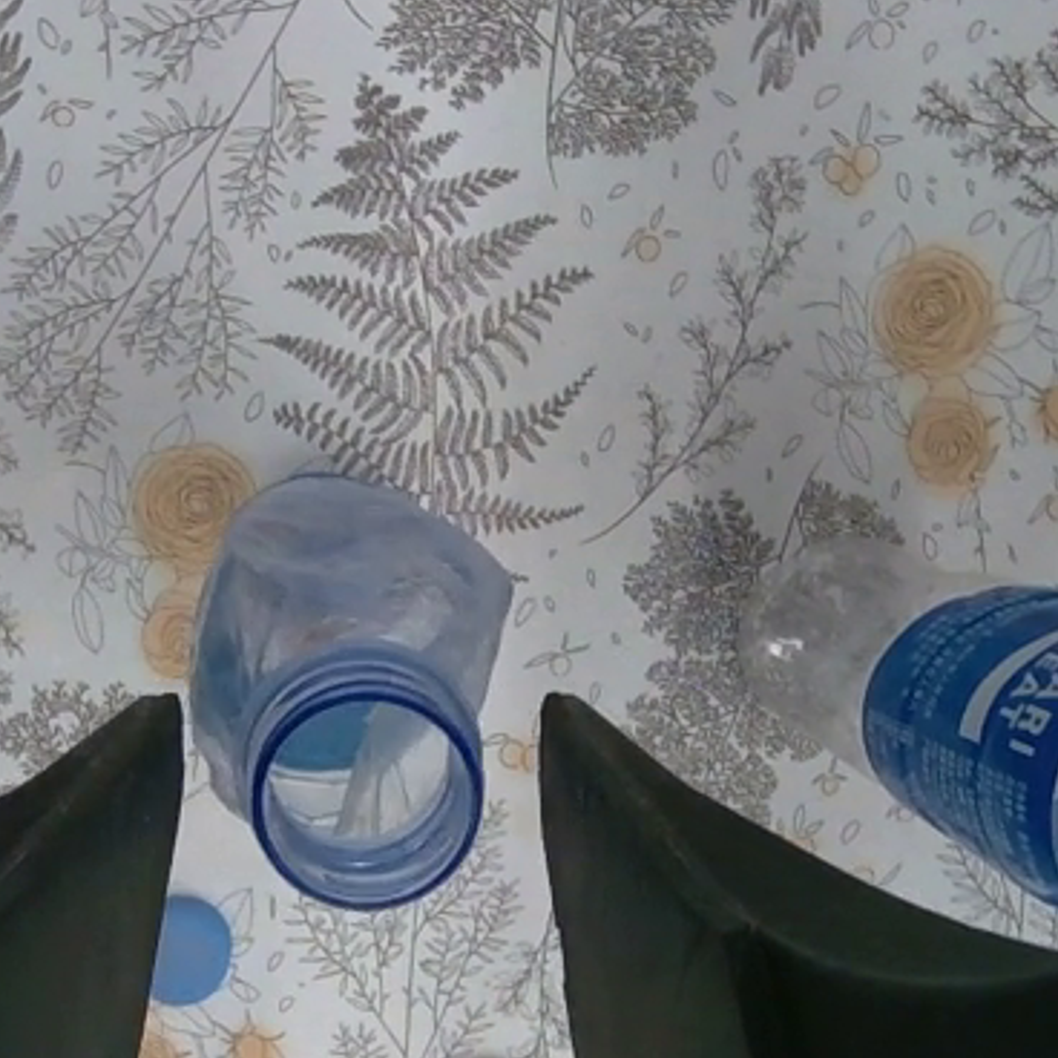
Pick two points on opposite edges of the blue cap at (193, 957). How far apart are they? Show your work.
True size ≈ 3.6 cm
Edge pixels: (185, 1005), (203, 900)
Apparent size = √((203 − 185)² + (1005 − 900)²) = 107 px
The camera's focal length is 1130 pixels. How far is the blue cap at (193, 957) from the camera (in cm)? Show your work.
Depth = focal length × true size ÷ apparent size = 1130 × 3.6 ÷ 107 = 38.0 cm
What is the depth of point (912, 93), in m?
0.34
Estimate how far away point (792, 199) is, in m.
0.34
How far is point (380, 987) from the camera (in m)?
0.38
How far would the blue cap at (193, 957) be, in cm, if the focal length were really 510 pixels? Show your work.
Depth = focal length × true size ÷ apparent size = 510 × 3.6 ÷ 107 = 17.2 cm
